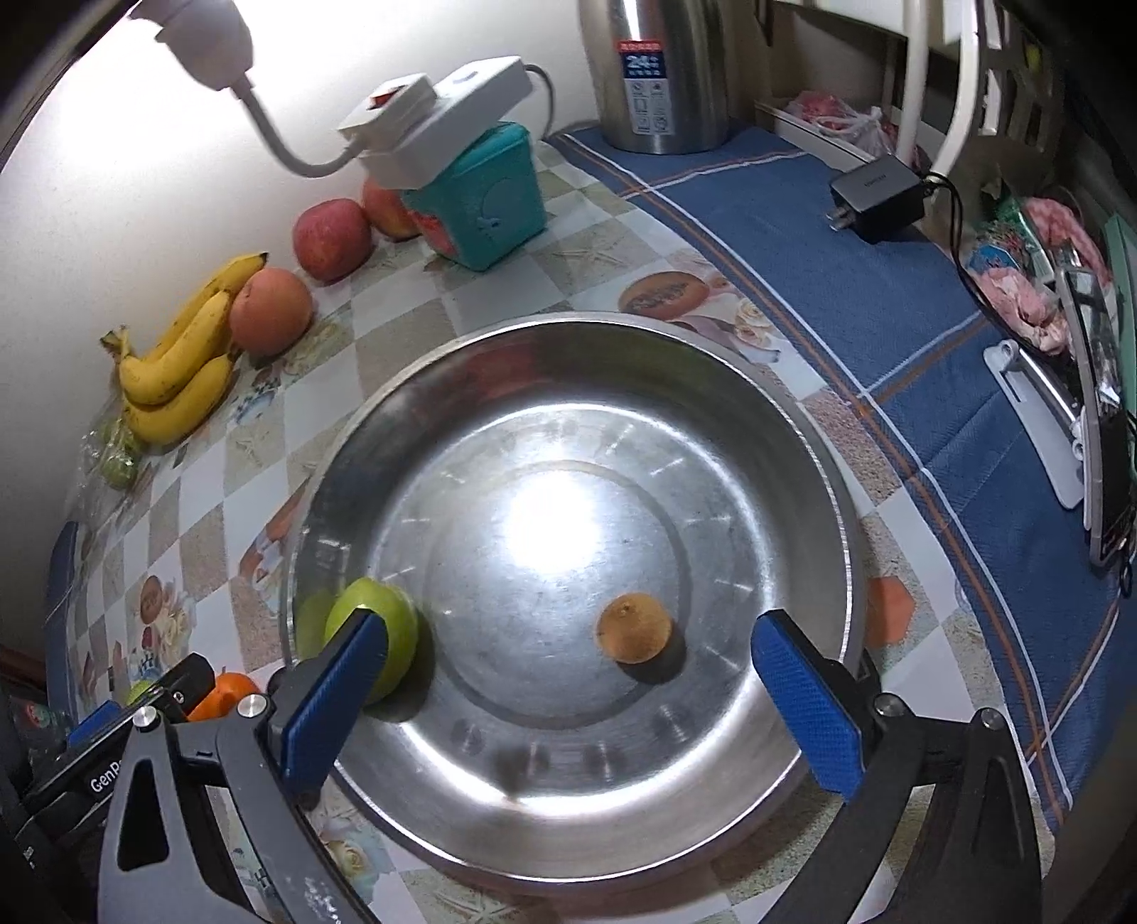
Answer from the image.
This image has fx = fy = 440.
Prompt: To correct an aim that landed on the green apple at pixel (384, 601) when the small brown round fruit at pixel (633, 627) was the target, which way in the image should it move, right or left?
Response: Right.

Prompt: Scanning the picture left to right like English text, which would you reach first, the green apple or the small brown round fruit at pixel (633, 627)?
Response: The green apple.

